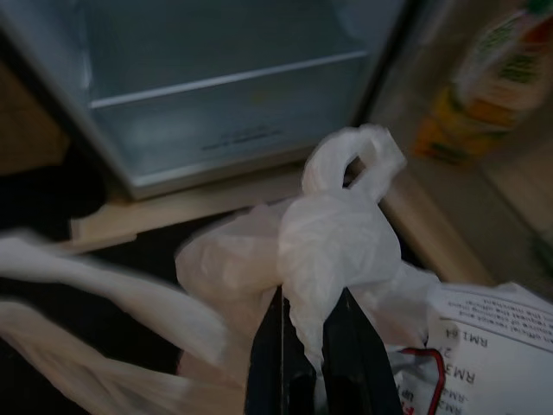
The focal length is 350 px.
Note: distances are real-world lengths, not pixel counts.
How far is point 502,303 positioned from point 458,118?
0.341 metres

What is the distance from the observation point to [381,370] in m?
0.068

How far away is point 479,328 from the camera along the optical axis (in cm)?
12.2

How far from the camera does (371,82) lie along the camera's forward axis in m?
0.605

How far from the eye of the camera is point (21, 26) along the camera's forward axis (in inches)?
13.72

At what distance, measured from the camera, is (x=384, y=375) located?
6.7cm

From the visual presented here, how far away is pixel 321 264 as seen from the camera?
8.2 centimetres

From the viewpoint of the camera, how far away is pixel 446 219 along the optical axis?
61.0 centimetres

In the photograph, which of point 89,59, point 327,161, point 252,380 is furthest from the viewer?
point 89,59

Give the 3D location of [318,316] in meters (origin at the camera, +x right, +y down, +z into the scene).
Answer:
(0.009, 0.025, 0.076)

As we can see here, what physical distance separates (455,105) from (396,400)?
412mm

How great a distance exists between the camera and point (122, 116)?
1.662 feet

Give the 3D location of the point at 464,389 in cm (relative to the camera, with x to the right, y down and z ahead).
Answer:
(6.2, 6.1, 11.5)

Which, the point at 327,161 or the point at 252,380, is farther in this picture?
the point at 327,161

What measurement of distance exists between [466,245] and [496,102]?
300mm

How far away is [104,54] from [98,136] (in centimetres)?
12.3

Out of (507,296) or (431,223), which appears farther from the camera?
(431,223)

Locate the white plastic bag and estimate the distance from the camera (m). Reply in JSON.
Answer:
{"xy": [333, 242], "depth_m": 0.089}
